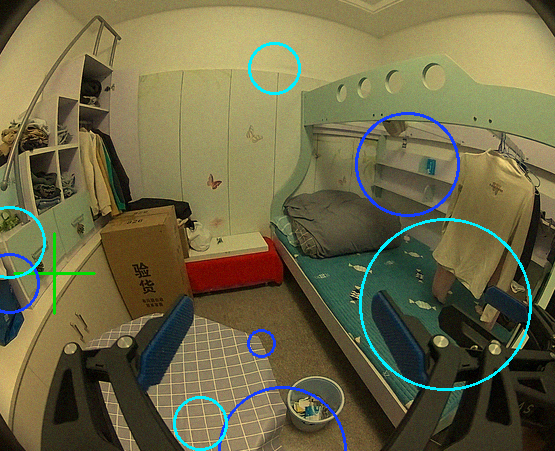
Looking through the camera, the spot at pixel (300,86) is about 169 centimeters away.
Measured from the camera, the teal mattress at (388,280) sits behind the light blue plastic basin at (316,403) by 44 centimeters.
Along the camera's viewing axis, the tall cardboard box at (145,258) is 111 centimeters out.
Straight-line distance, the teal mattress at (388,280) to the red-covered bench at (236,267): 112 centimeters.
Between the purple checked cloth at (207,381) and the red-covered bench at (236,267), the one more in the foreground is the purple checked cloth.
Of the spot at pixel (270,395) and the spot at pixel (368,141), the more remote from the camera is the spot at pixel (368,141).
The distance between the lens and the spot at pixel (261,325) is 148 centimeters.
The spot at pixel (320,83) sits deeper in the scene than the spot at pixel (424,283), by 54 centimeters.
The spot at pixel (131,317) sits 123 centimeters from the camera.
